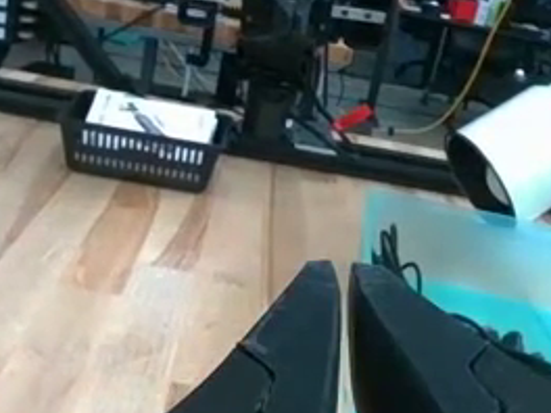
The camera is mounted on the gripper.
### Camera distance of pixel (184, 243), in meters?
around 0.536 meters

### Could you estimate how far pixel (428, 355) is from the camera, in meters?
around 0.075 meters

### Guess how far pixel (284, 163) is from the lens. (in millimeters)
around 762 millimeters

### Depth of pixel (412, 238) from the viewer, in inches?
around 21.3 inches

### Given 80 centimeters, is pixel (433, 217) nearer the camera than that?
yep

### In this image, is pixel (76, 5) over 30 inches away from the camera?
yep

